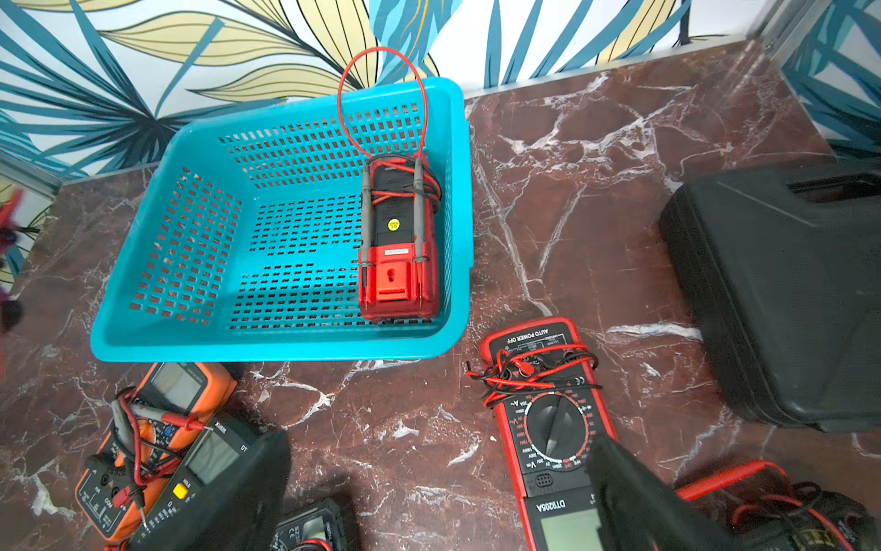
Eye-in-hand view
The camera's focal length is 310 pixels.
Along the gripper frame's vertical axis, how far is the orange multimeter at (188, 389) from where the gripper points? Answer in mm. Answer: Down by 155 mm.
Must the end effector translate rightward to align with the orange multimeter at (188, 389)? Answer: No.
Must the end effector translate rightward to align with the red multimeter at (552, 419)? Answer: Yes.
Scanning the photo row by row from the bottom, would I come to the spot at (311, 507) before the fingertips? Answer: Yes.
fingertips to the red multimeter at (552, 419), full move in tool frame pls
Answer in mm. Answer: Right by 96 mm / down by 125 mm / forward by 113 mm.
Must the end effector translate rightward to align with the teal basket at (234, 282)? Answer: No.
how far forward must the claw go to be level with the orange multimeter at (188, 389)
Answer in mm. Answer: 169 mm.
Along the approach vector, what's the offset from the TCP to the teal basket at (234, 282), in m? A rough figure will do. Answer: 0.29 m.
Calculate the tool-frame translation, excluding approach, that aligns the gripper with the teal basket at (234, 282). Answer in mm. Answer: Left by 261 mm / down by 103 mm.
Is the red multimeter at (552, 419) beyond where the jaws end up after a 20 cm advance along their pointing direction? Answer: No.
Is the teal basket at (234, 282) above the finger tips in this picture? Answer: Yes.
